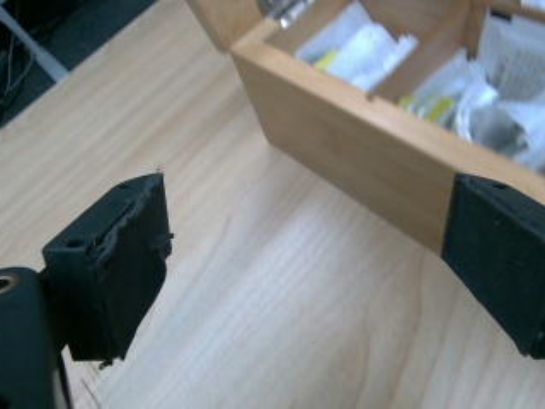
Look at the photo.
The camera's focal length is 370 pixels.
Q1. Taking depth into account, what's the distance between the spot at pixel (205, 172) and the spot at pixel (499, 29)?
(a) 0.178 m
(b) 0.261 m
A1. a

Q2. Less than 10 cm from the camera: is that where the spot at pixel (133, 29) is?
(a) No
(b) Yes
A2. a

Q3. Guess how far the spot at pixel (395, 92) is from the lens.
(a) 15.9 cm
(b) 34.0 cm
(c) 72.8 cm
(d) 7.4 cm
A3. a

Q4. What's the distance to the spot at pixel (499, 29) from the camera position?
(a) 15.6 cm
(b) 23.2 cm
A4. a

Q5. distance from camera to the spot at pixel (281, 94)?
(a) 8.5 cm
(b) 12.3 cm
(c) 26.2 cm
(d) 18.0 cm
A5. d

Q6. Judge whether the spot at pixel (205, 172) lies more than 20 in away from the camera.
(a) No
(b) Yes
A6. a

